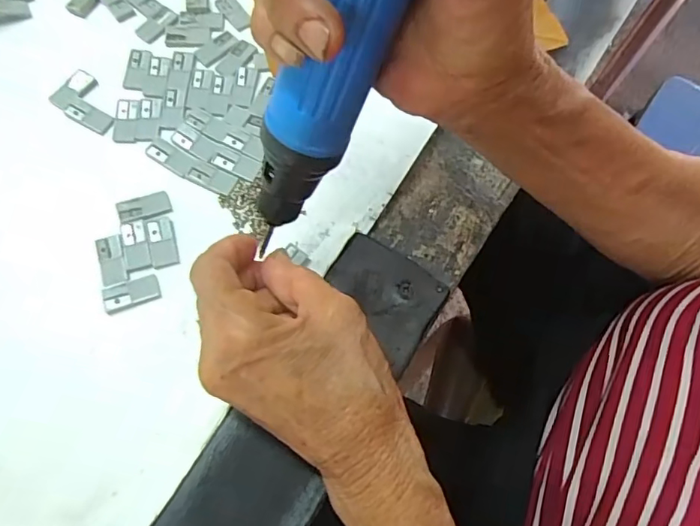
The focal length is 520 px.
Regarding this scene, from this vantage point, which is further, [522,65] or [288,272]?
[288,272]

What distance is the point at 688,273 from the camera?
27.1 cm

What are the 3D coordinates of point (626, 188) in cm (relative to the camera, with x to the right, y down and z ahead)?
(12.4, -3.3, 23.4)

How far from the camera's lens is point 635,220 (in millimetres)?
247

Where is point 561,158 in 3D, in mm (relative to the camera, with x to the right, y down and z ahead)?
(87, -43, 216)

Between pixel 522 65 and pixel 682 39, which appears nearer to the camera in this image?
pixel 522 65

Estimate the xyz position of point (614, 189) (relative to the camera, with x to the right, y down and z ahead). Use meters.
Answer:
(0.117, -0.032, 0.232)

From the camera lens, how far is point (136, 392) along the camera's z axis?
0.829ft

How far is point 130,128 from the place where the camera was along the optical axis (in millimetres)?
309

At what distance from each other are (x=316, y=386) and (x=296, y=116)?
0.097 meters

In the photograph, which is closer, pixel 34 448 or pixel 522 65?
pixel 522 65

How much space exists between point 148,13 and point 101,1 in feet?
0.111

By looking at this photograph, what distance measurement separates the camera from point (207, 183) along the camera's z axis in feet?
0.978

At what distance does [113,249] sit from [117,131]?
0.079 m

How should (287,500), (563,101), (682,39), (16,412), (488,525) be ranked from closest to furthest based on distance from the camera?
(563,101) → (287,500) → (16,412) → (488,525) → (682,39)

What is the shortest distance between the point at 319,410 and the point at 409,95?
0.387 feet

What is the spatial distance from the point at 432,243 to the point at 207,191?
0.427ft

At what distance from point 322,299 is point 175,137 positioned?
6.16 inches

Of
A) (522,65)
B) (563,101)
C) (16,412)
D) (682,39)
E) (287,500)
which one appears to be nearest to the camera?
(522,65)

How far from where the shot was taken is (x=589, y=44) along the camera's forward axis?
1.119ft

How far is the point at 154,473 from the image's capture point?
0.232m

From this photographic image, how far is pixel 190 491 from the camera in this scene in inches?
8.87

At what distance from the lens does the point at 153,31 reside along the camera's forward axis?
34.1cm
